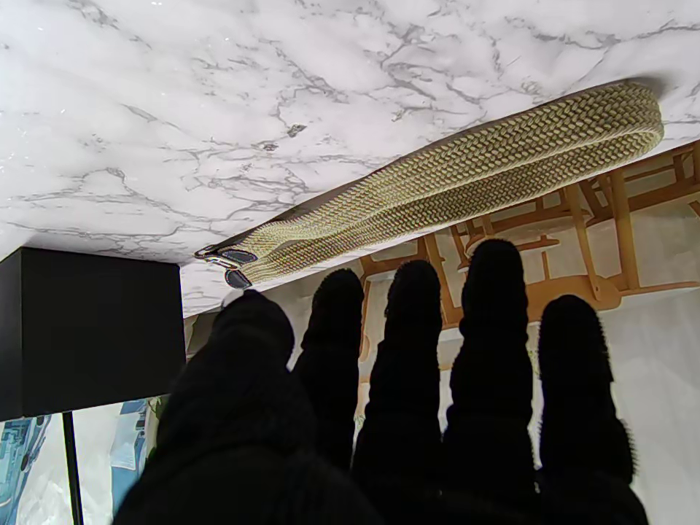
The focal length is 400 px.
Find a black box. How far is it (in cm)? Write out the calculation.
Location: (72, 332)
Edge pixels: (76, 253), (79, 408)
Size in the image = √((79 - 76)² + (408 - 253)²) = 155 px
True size ≈ 14.3 cm
Distance = focal length · true size / size in the image = 400 · 14.3 / 155 = 36.9 cm
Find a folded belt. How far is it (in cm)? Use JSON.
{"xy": [459, 181], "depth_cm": 29.4}
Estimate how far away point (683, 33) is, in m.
0.21
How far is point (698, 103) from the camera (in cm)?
29.1
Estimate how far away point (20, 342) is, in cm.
33.0
